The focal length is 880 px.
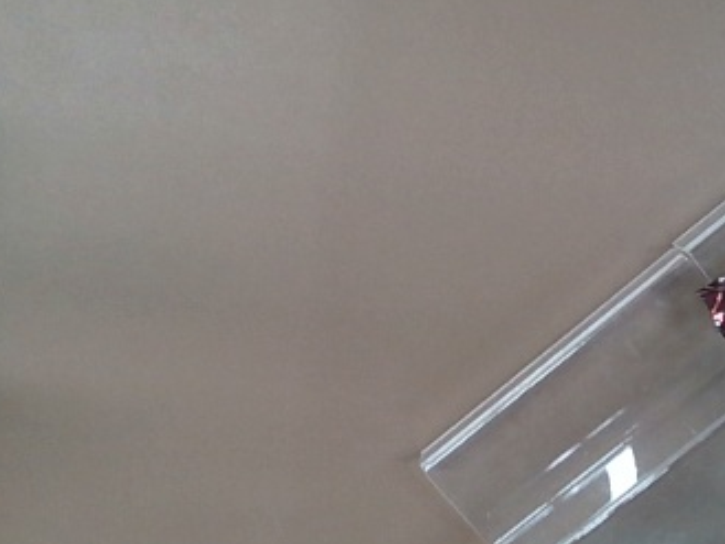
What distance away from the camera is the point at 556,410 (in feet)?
1.948

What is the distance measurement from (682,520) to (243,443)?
12.37 inches

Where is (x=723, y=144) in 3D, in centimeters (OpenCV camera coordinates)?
(24.3, -8.7, 56.9)

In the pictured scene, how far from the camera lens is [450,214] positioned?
595 mm

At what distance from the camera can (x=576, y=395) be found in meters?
0.591

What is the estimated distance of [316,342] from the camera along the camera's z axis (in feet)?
2.017

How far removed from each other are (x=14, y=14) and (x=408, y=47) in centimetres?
26.1

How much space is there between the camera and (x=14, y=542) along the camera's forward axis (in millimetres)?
657

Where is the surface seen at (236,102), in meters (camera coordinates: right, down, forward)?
(-0.083, -0.114, 0.603)

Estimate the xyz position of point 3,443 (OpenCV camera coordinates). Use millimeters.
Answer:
(-251, 122, 650)

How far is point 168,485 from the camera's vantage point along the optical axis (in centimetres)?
63.8

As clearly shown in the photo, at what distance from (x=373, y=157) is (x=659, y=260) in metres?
0.208

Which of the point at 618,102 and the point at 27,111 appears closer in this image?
the point at 618,102

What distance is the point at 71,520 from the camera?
65.0 centimetres

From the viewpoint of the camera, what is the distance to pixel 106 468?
2.107 ft

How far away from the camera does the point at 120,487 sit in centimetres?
64.3

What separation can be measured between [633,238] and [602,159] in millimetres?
58

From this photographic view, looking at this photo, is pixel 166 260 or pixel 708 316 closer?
pixel 708 316

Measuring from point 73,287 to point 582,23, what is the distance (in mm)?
390

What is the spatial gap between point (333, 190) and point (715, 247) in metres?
0.261
